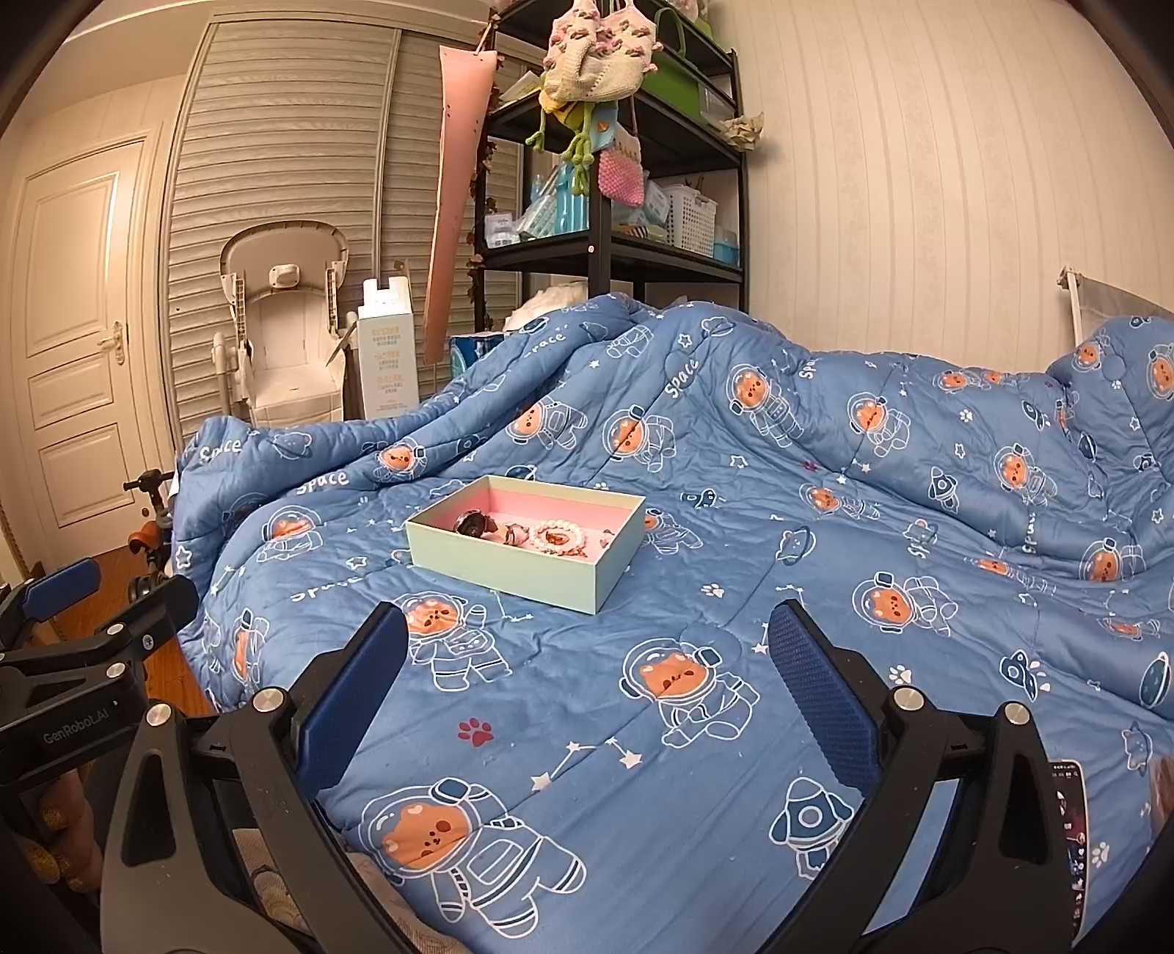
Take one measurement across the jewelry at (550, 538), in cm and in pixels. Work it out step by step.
Real size ≈ 5.5 cm
Edges: (533, 538), (584, 538)
Apparent size = 584 − 533 = 51 px
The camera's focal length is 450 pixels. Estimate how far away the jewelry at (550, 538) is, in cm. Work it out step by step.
Depth = focal length × real size / apparent size = 450 × 5.5 / 51 = 48.5 cm
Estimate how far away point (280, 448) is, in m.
0.48
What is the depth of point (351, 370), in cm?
138.0
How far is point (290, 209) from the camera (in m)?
1.16
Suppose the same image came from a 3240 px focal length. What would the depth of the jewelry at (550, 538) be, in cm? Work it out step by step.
Depth = focal length × real size / apparent size = 3240 × 5.5 / 51 = 349.4 cm
